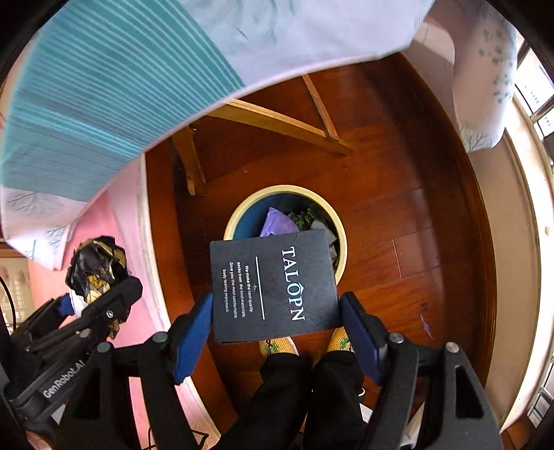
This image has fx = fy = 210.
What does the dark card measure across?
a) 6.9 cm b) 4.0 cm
a)
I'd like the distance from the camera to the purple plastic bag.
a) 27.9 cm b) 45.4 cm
b)
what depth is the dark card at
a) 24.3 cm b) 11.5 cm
b)
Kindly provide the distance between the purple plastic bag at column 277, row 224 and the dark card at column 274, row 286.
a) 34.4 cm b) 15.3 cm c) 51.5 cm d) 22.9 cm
a)
